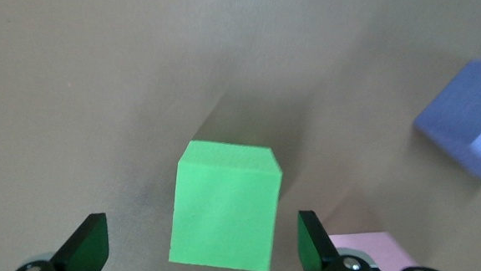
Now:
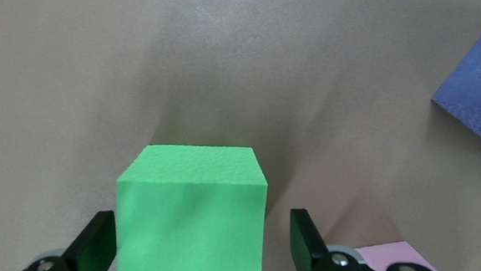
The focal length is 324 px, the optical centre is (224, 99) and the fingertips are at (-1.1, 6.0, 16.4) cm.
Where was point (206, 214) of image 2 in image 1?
[236, 192]
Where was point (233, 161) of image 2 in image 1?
[257, 157]
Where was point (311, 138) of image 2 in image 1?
[316, 145]
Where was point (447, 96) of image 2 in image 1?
[424, 121]
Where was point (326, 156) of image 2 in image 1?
[327, 160]
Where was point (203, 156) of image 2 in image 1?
[234, 152]
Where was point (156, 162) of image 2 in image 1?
[201, 153]
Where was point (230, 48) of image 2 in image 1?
[259, 72]
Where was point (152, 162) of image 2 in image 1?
[198, 153]
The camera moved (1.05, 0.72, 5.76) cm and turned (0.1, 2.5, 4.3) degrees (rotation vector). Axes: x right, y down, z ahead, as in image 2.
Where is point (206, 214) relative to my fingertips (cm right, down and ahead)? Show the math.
Match in image 1: (236, 192)
Lens distortion: small
With the camera's turn undone = (236, 192) rotated by (-0.1, -2.5, -4.3) degrees = (229, 192)
Disparity in x = 229 - 206 = 23 px
Pixels from centre = 229 - 224 = 5 px
Depth = (focal length · move right - pixels from centre · move ahead) / disparity = (324 · 1.05 - 5 · 5.76) / 23 = (340.2 - 28.8) / 23 = 311.4 / 23 = 13.5 cm
Right of the camera = (x - centre x) · depth / focal length = (206 - 224) · 13.5 / 324 = -0.8 cm
Down from the camera = (y - centre y) · depth / focal length = (214 - 99) · 13.5 / 324 = 4.8 cm
Offset = (right, down, depth) - fingertips = (-0.8, 4.8, 13.5) - (-1.1, 6.0, 16.4) = (0.3, -1.2, -2.9) cm
Would the fingertips close on that exact spot? maybe
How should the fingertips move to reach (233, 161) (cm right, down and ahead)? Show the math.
Match in image 1: (257, 157)
Lens distortion: small
With the camera's turn undone = (257, 157) rotated by (-0.1, -2.5, -4.3) degrees = (247, 155)
Disparity in x = 247 - 233 = 14 px
Pixels from centre = 247 - 224 = 23 px
Depth = (focal length · move right - pixels from centre · move ahead) / disparity = (324 · 1.05 - 23 · 5.76) / 14 = (340.2 - 132.48) / 14 = 207.72 / 14 = 14.8 cm
Right of the camera = (x - centre x) · depth / focal length = (233 - 224) · 14.8 / 324 = 0.4 cm
Down from the camera = (y - centre y) · depth / focal length = (161 - 99) · 14.8 / 324 = 2.8 cm
Offset = (right, down, depth) - fingertips = (0.4, 2.8, 14.8) - (-1.1, 6.0, 16.4) = (1.5, -3.2, -1.6) cm
Would the fingertips close on that exact spot? no
